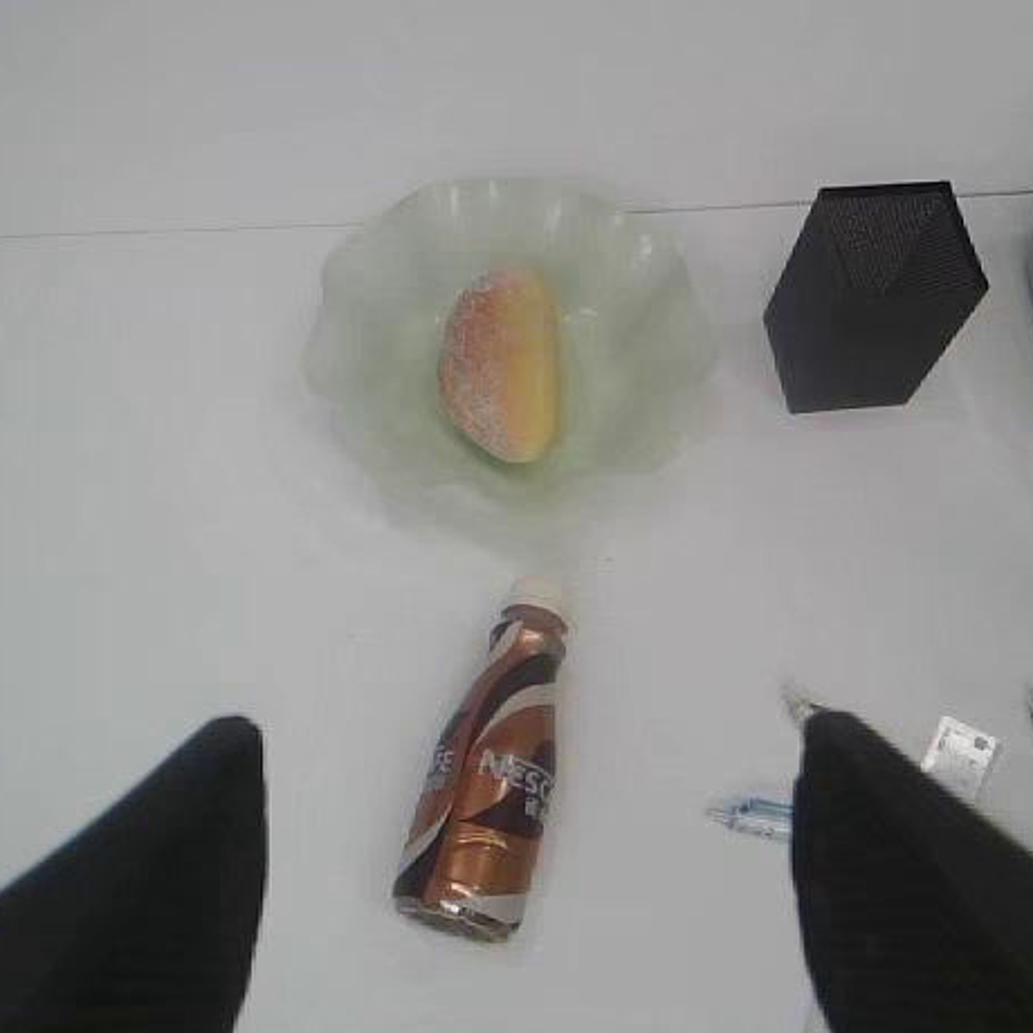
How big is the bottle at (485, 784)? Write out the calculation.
Actual size ≈ 16.6 cm
Opposite edges: (451, 930), (535, 579)
Apparent size = √((535 - 451)² + (930 - 579)²) = 361 px
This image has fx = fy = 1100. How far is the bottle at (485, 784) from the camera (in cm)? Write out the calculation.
Distance = focal length · actual size / apparent size = 1100 · 16.6 / 361 = 50.6 cm
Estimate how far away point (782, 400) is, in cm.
64.5
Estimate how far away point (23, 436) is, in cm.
60.9
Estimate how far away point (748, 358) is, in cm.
65.8
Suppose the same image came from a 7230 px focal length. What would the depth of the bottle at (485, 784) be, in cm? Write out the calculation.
Distance = focal length · actual size / apparent size = 7230 · 16.6 / 361 = 332.5 cm
